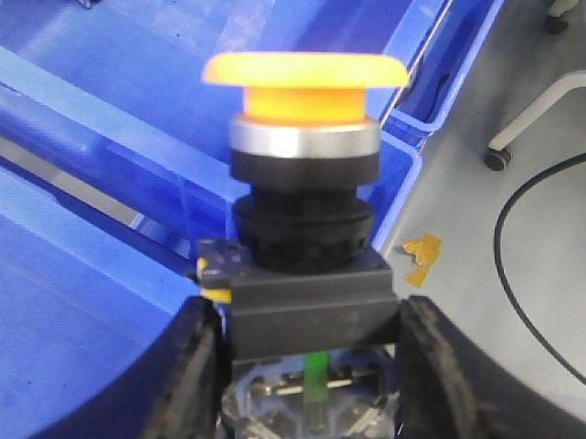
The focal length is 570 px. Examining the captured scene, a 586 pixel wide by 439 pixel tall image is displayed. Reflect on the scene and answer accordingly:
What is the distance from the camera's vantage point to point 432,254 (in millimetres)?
1271

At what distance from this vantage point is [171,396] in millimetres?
84

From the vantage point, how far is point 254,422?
0.395 ft

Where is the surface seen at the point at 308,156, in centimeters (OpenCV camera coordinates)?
(0.3, -1.2, 10.5)

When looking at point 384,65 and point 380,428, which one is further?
point 380,428

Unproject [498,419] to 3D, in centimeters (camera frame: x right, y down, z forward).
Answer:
(2.8, 2.7, 7.7)

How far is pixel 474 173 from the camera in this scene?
4.437 ft

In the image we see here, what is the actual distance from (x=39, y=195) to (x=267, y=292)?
0.529 feet

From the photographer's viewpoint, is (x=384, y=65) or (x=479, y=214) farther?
(x=479, y=214)

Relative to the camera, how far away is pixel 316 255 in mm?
115

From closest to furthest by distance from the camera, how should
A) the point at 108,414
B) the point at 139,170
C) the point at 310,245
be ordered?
1. the point at 108,414
2. the point at 310,245
3. the point at 139,170

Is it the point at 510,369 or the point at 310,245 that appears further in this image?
the point at 510,369

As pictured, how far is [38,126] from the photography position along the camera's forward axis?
12.03 inches

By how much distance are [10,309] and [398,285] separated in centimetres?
97.4

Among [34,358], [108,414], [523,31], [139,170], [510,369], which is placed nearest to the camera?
[108,414]

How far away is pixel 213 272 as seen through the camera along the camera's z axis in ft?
0.379

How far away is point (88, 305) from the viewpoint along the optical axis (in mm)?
382

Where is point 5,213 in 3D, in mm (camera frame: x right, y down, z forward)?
(-116, -3, 233)

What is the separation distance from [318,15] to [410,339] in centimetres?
43.4

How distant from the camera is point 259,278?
0.113 meters

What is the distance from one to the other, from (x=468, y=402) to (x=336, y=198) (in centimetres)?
4.7

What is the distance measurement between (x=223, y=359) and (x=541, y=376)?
3.980 feet

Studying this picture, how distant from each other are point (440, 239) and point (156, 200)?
103.8 cm
